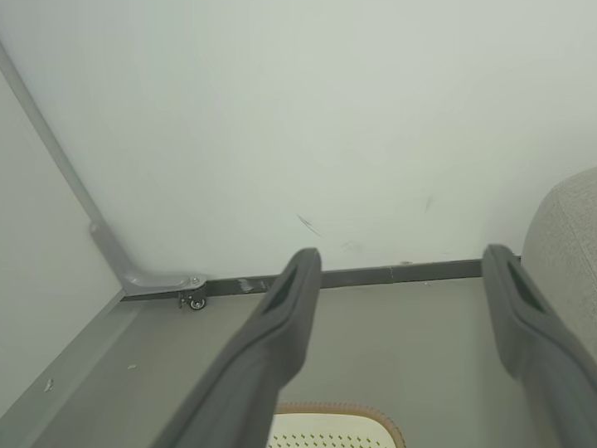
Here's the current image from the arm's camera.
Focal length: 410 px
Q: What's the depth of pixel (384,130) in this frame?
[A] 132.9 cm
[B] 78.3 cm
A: [B] 78.3 cm
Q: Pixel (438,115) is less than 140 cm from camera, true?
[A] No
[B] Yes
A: [B] Yes
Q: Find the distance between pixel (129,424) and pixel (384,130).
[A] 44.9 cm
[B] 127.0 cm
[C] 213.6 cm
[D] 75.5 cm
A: [D] 75.5 cm
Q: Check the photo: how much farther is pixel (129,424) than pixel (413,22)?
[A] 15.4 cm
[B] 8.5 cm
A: [A] 15.4 cm
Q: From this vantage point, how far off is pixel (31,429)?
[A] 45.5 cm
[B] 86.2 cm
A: [B] 86.2 cm
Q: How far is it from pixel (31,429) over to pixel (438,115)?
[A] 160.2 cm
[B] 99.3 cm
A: [B] 99.3 cm
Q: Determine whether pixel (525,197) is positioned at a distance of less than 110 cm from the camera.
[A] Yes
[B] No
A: [A] Yes
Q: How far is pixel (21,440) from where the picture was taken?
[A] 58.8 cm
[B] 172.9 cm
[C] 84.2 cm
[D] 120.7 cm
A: [C] 84.2 cm
